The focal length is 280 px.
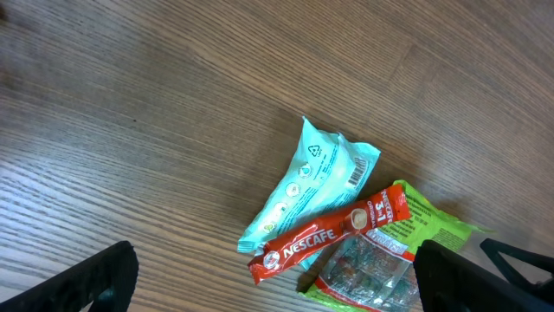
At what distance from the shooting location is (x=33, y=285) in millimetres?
233

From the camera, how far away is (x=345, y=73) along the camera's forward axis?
239 millimetres

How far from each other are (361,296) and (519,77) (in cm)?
27.7

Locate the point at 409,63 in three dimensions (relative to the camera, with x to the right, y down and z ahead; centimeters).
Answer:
(11.8, -8.3, 25.0)

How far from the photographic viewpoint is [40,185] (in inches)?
8.30

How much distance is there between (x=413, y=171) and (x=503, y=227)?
169 millimetres

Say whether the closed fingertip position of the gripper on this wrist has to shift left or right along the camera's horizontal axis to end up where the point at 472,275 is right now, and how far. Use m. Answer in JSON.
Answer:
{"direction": "right", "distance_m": 0.049}

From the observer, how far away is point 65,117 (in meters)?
0.20

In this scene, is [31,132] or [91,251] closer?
[31,132]

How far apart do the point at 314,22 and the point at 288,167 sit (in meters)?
0.12

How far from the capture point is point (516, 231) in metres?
0.35

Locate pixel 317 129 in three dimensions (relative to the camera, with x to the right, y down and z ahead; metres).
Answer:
(0.032, -0.022, 0.225)

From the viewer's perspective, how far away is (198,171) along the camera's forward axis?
0.773ft

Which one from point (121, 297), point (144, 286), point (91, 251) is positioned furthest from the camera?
point (144, 286)

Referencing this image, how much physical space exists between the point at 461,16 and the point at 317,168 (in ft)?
0.63

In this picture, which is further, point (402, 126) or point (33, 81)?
point (402, 126)

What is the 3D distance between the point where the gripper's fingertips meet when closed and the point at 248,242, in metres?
0.15

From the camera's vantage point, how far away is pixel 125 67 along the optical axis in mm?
201

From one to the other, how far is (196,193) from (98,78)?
113 millimetres

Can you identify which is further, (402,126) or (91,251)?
(402,126)

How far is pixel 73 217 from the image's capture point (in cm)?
22.4

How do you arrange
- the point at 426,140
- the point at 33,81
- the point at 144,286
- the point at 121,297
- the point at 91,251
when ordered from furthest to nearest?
the point at 426,140, the point at 144,286, the point at 91,251, the point at 33,81, the point at 121,297

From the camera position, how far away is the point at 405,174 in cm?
28.6

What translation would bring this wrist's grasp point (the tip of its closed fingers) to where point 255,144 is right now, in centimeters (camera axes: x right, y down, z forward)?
(-1.7, -4.4, 14.5)

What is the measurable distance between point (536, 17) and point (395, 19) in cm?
15.1

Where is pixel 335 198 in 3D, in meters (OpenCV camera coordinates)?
(0.049, 0.035, 0.239)

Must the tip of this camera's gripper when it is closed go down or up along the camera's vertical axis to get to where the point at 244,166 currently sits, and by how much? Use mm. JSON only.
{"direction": "up", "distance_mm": 25}
